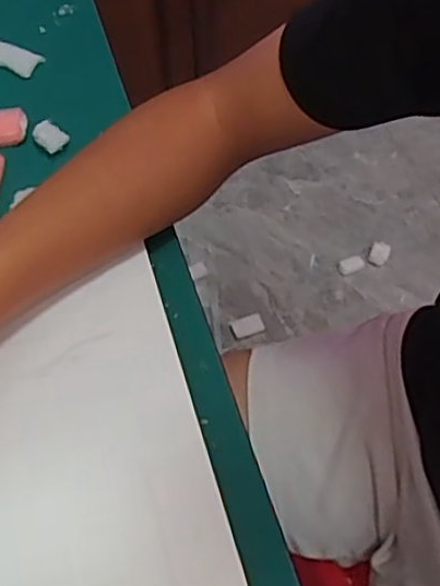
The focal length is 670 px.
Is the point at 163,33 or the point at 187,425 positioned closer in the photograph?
the point at 187,425

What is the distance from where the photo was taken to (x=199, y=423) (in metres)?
0.388

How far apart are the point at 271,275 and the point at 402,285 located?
9.12 inches

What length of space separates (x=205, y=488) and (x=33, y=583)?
0.093 m

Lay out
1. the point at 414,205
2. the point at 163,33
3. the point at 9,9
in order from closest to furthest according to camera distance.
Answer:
the point at 9,9, the point at 163,33, the point at 414,205

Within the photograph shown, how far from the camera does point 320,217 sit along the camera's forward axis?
4.144 ft

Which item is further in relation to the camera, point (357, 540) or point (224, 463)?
point (357, 540)

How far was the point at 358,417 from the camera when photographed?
551 millimetres

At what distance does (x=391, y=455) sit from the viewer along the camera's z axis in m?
0.537

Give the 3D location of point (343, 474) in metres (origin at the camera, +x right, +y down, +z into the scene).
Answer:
(0.089, 0.126, 0.539)

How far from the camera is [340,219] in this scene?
1.262 meters

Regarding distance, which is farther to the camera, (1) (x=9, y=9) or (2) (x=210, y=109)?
(1) (x=9, y=9)

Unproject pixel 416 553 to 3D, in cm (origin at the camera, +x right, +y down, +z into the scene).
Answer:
(13.3, 17.2, 52.2)

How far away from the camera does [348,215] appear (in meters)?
1.265

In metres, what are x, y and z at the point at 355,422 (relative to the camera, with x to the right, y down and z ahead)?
(0.101, 0.093, 0.550)

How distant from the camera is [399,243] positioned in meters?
1.253

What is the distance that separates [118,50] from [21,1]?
1.355 feet

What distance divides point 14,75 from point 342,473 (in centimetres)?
39.6

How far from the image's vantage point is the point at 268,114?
0.403 metres

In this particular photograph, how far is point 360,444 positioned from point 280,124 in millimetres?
260

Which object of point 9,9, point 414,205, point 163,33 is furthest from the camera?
point 414,205

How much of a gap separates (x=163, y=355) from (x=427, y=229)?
960mm

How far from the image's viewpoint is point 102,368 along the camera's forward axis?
39.9 centimetres
